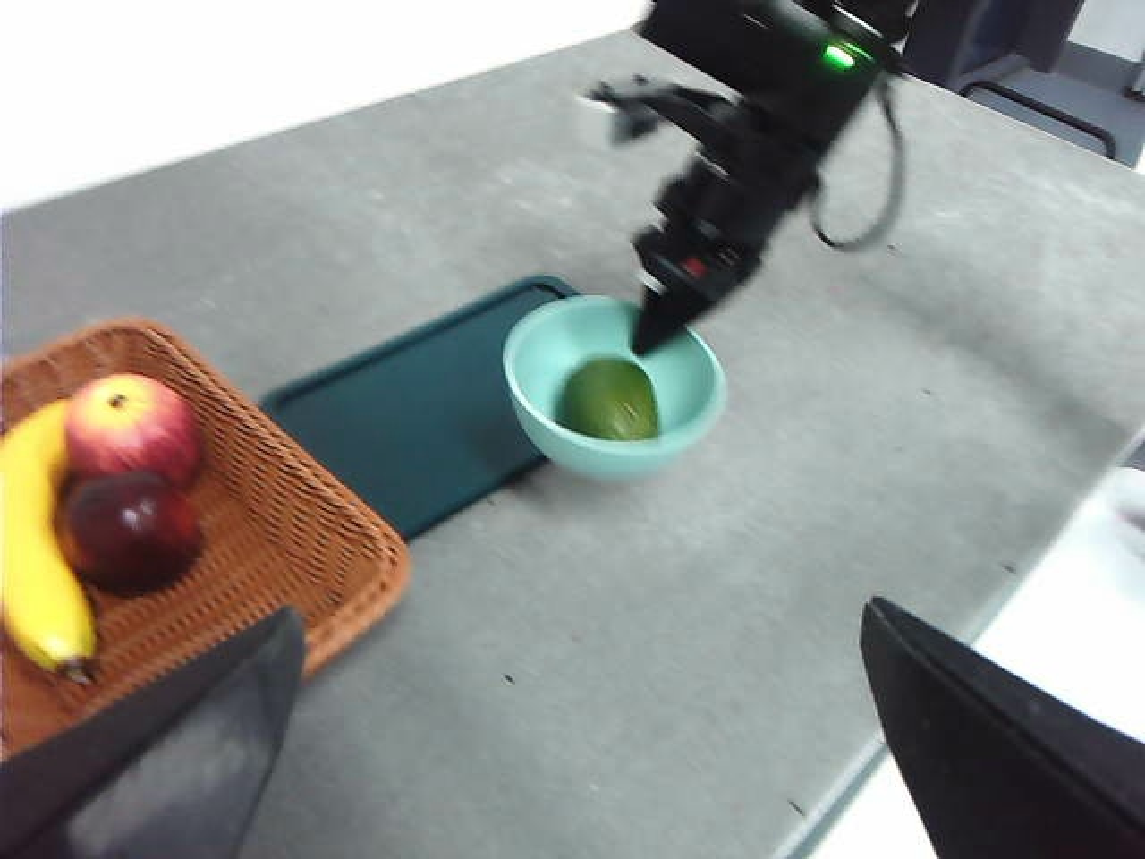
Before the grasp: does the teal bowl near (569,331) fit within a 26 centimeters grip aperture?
yes
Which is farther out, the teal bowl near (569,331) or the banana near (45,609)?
That's the teal bowl.
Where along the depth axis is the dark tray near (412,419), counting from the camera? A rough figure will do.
Roughly 56 centimeters.
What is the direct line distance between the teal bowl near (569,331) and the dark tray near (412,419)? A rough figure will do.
Roughly 13 centimeters in a straight line.
